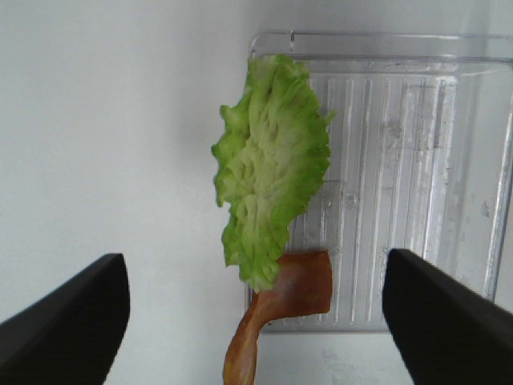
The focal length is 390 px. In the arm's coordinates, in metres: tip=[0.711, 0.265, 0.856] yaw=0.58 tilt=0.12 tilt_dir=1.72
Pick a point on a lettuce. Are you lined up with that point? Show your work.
Lettuce: at (272, 168)
Going straight down, the gripper lands at: (247, 220)
Offset right in the image ≈ 0.016 m
Offset up in the image ≈ 0.011 m
Image right, in the arm's axes = (cos(yaw), sin(yaw)) = (cos(0.58), sin(0.58)) = (0.836, 0.548)
Image up, in the arm's axes = (-sin(yaw), cos(yaw)) = (-0.548, 0.836)
Move = offset right × image right + offset up × image up = 0.016 × (0.836, 0.548) + 0.011 × (-0.548, 0.836) = (0.007, 0.018) m
Target = tip + move = (0.711, 0.265) + (0.007, 0.018) = (0.718, 0.283) m
Length of the move = √(0.007² + 0.018²) = 0.019 m
Lined up (within 0.02 m)? 0.019 < 0.02, so yes
